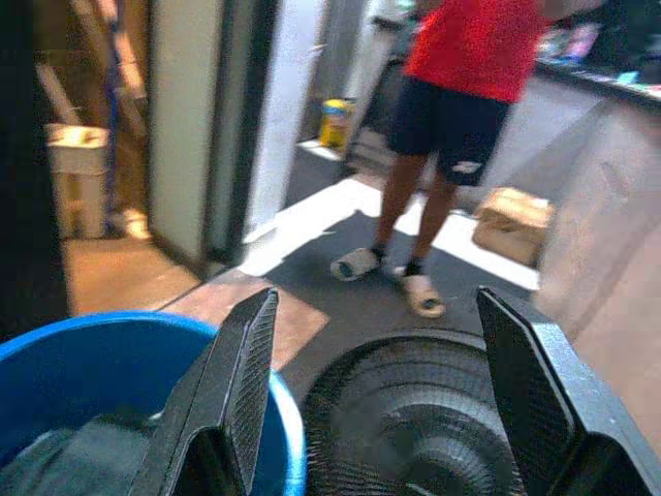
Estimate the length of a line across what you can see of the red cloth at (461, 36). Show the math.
Real size ≈ 30.3 cm
Edges: (422, 28), (534, 53)
Size in the image = √((534 - 422)² + (53 - 28)²) = 115 px
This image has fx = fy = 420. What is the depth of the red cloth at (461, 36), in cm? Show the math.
Distance = focal length × real size / size in the image = 420 × 30.3 / 115 = 110.7 cm
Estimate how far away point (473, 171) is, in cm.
122.3
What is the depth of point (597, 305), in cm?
95.3
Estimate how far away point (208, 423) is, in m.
0.067
